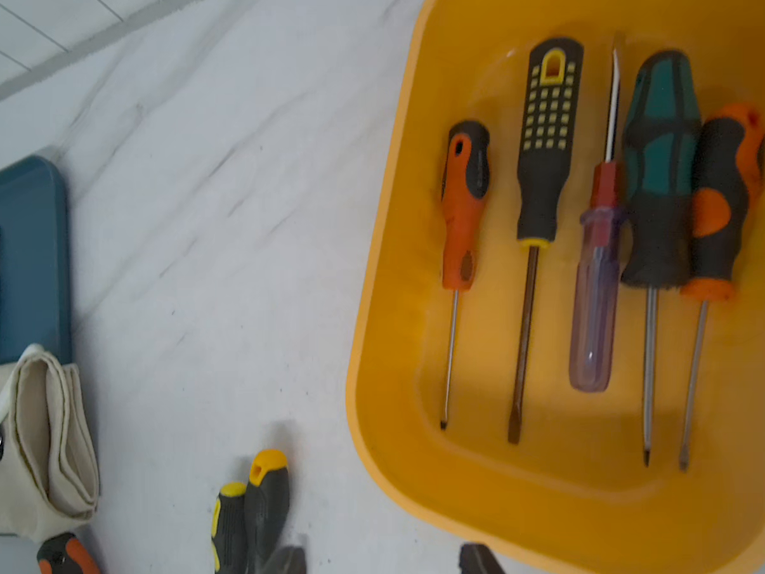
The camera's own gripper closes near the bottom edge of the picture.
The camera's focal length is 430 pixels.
| Euclidean distance to the beige cloth @ <36, 498> from fingertips | 13.5 inches |
| claw tip to the orange screwdriver @ <467, 170> distance | 7.2 inches |
